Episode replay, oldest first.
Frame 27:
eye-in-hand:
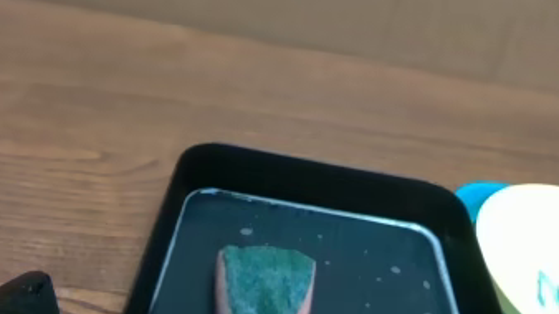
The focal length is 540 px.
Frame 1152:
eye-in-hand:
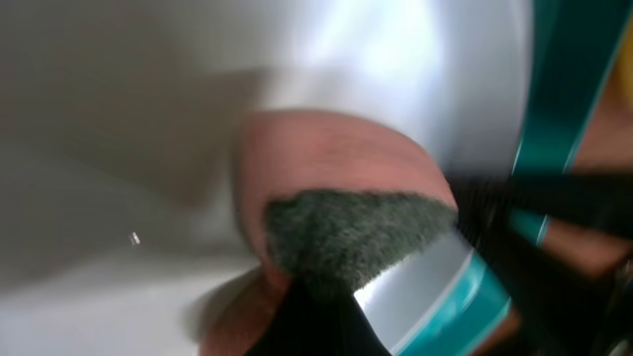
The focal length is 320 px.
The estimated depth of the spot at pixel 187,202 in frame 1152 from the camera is eighty millimetres.
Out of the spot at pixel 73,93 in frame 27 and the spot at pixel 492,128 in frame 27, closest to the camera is the spot at pixel 73,93 in frame 27.
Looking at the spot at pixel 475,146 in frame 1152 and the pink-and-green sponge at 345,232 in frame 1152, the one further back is the spot at pixel 475,146 in frame 1152.
